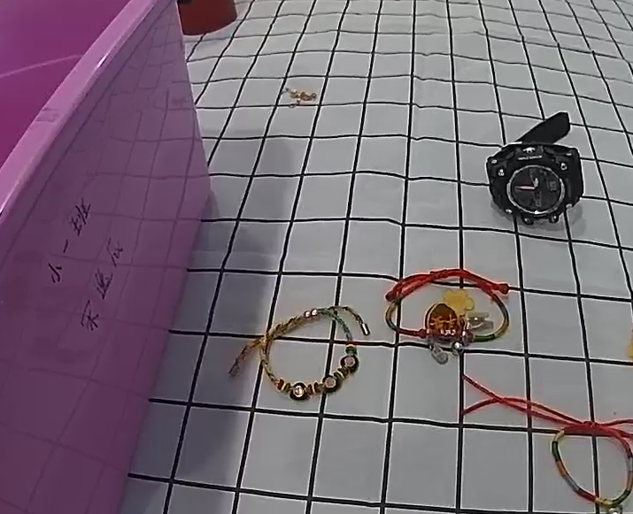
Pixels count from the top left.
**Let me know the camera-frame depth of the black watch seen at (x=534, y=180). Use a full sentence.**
From the lens, the black watch seen at (x=534, y=180) is about 341mm away.

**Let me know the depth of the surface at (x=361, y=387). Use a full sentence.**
From the lens, the surface at (x=361, y=387) is about 298mm away.

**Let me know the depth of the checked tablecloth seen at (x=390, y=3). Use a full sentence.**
From the lens, the checked tablecloth seen at (x=390, y=3) is about 597mm away.

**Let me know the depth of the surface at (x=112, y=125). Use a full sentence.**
From the lens, the surface at (x=112, y=125) is about 228mm away.

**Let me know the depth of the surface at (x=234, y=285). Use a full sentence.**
From the lens, the surface at (x=234, y=285) is about 352mm away.

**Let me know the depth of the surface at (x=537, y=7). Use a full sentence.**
From the lens, the surface at (x=537, y=7) is about 588mm away.

